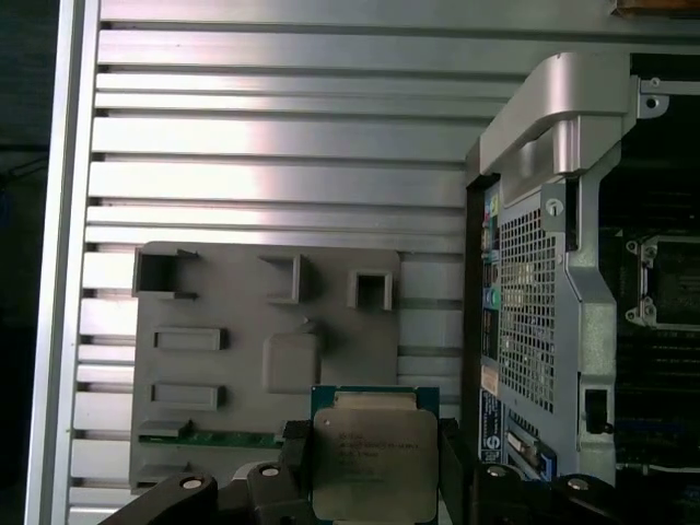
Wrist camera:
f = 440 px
Question: How do pixel 255,386 and pixel 291,506 compare, which is closer to the camera?
Answer: pixel 291,506

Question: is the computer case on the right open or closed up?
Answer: it's open, with the inside showing.

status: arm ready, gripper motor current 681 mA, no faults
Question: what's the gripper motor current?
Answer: the gripper motor current is 681 mA.

Question: What's the distance to the cpu at pixel 372,465 from the camera position? Spell it out.
Answer: six inches

Question: Is pixel 566,265 nearer the camera than pixel 385,393, or is it the reverse?
Answer: pixel 385,393

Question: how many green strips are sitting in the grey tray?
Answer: there is one green strip in the tray.

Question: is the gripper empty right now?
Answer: no, it's holding a square chip.

